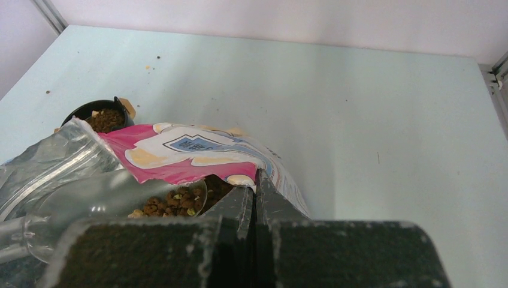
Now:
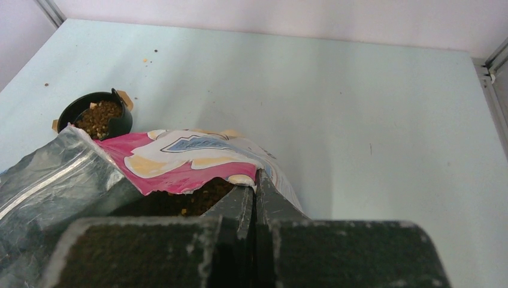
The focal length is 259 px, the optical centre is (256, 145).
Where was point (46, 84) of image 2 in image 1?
[47, 92]
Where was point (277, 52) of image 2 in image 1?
[281, 58]
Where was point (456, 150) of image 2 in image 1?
[465, 158]
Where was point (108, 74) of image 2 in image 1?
[110, 81]
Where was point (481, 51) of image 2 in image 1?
[487, 57]
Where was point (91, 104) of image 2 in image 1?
[94, 112]
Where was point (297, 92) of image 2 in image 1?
[302, 99]
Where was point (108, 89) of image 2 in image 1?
[111, 97]
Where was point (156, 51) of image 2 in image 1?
[158, 57]
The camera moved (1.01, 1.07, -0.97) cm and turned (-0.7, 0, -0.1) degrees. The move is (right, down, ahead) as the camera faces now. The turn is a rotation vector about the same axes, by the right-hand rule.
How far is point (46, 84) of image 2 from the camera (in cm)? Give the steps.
Same point in image 1: (47, 92)
Lens distortion: small
With the camera's turn undone = (47, 92) rotated by (0.7, 0, 0.1) degrees = (47, 88)
Shift in y = 88 - 84 = 4 px, too small to triangulate
Depth ≈ 62.0 cm
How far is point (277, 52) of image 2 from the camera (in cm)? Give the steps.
Same point in image 1: (281, 58)
Lens distortion: small
With the camera's turn undone = (281, 58) rotated by (0.7, 0, 0.1) degrees = (281, 55)
Shift in x = 281 - 277 = 4 px, too small to triangulate
Depth ≈ 64.6 cm
